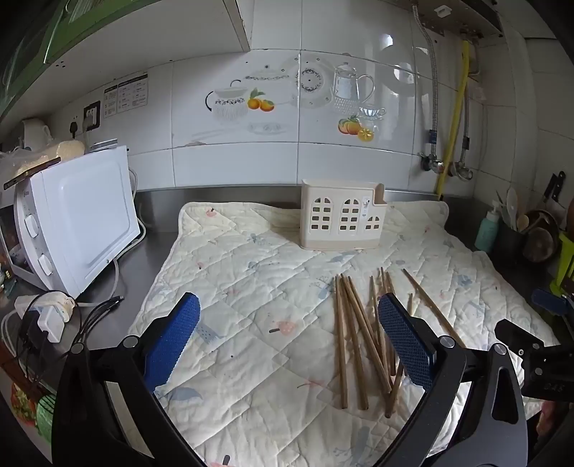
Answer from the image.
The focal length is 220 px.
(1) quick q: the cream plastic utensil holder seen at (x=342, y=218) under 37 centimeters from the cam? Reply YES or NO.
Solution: NO
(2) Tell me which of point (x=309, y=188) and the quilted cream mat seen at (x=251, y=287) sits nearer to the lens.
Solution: The quilted cream mat seen at (x=251, y=287)
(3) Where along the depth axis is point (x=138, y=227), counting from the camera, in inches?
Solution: 19.4 inches
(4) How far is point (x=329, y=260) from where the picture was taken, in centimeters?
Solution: 44.2 centimeters
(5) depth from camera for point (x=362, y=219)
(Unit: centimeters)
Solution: 46.2 centimeters
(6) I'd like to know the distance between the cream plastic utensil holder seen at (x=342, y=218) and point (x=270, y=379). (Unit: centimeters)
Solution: 34.1 centimeters
